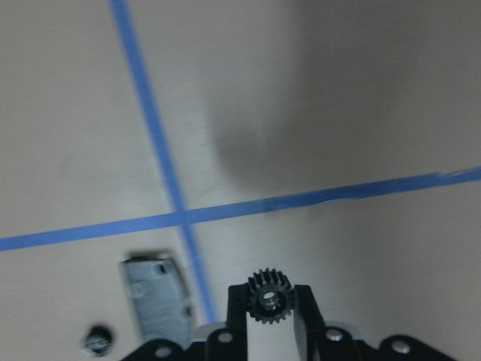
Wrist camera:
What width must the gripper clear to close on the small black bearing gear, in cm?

~2.0 cm.

